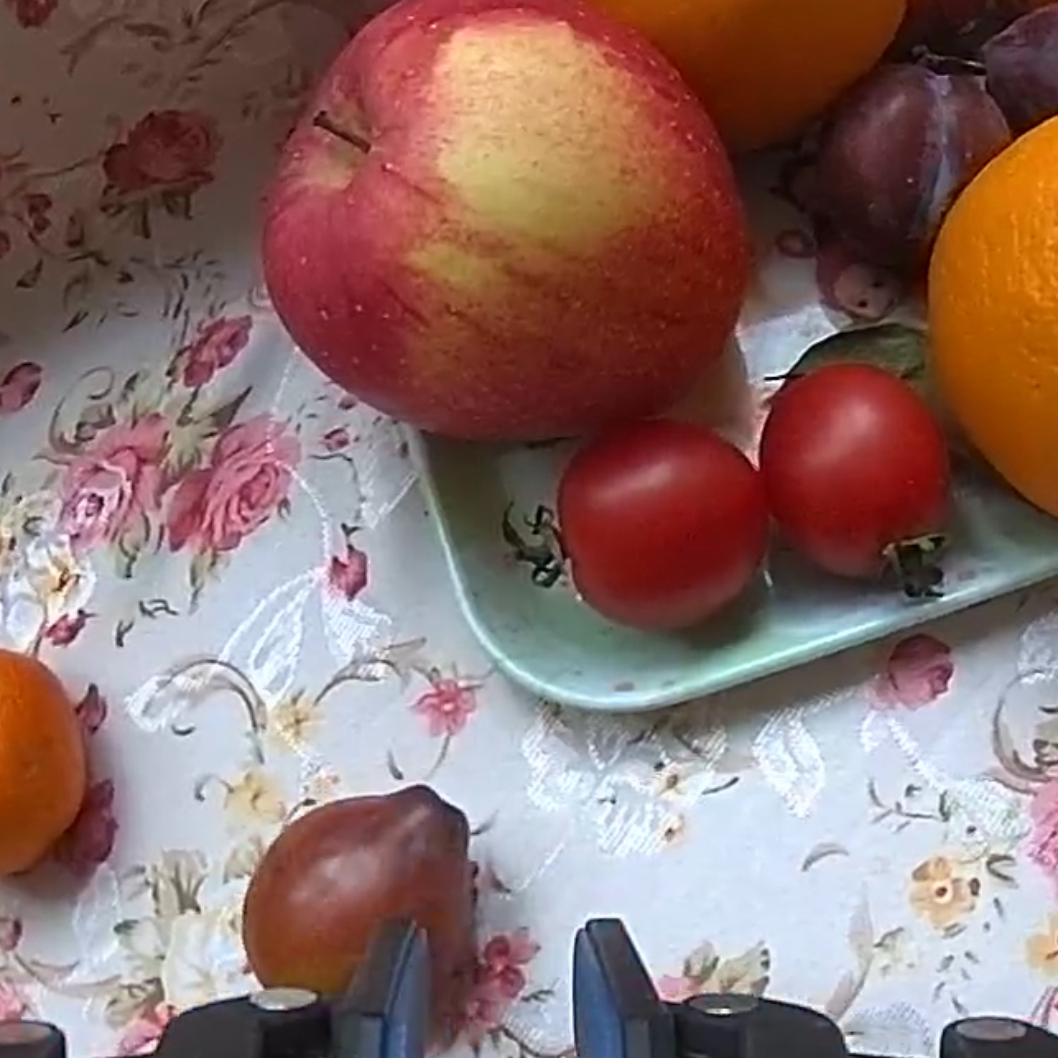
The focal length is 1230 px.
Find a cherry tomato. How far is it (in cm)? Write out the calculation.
Position in the image: (665, 515)
Edge pixels: (644, 421), (685, 626)
Size in the image = √((685 − 644)² + (626 − 421)²) = 209 px
Actual size ≈ 3.3 cm
Depth = focal length × actual size ÷ size in the image = 1230 × 3.3 ÷ 209 = 19.4 cm
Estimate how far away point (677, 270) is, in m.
0.170
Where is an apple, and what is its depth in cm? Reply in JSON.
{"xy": [501, 241], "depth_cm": 15.9}
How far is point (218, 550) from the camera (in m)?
0.231
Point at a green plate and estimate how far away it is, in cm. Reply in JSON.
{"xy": [491, 492], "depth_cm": 22.0}
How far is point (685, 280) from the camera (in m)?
0.173
